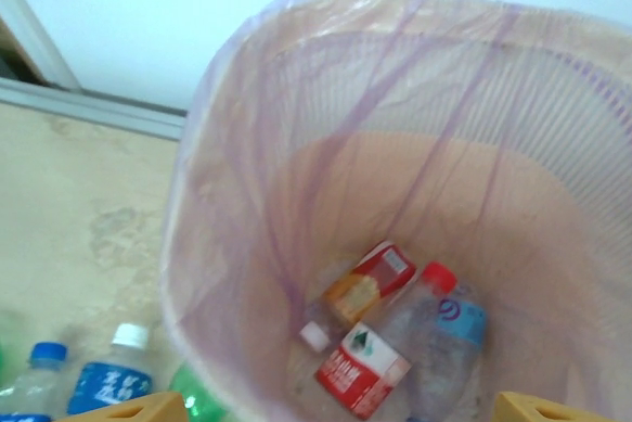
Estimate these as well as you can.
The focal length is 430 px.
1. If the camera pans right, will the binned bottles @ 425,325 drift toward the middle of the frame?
yes
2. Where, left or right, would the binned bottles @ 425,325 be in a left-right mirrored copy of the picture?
left
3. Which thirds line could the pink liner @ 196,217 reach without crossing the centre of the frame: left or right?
left
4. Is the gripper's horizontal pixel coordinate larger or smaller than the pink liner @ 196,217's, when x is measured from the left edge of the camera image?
larger
